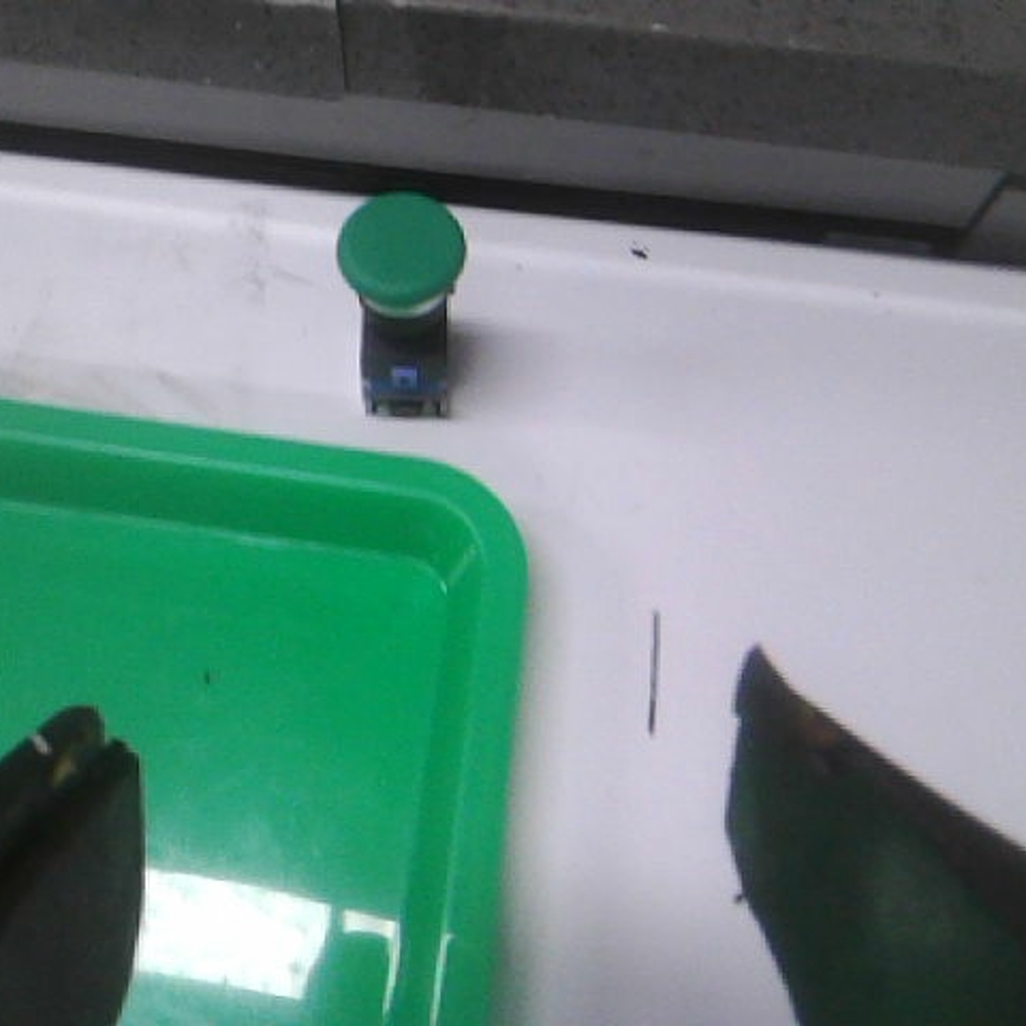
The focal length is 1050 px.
The physical width of the green button comes out to 0.037m.
In camera coordinates, the green button has a depth of 0.306m.
